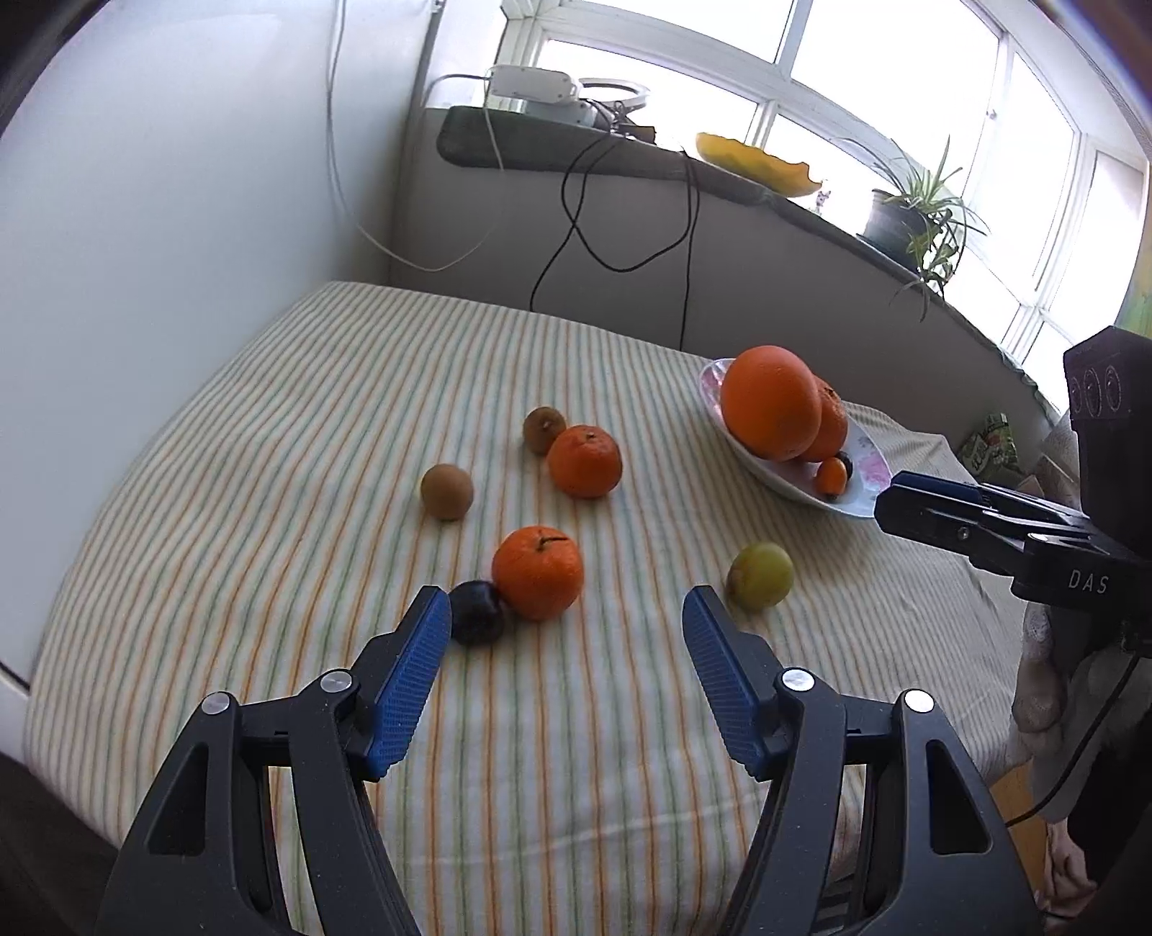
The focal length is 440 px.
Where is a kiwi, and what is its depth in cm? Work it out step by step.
Position in the image: (447, 492)
Endpoints: (447, 463), (447, 522)
Size in the image = 522 − 463 = 59 px
Actual size ≈ 2.7 cm
Depth = focal length × actual size / size in the image = 440 × 2.7 / 59 = 20.1 cm
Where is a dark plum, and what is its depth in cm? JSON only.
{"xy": [477, 613], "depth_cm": 15.5}
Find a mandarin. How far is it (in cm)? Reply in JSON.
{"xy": [538, 573], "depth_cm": 16.2}
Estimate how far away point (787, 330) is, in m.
0.585
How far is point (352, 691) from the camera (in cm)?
6.8
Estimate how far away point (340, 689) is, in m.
0.069
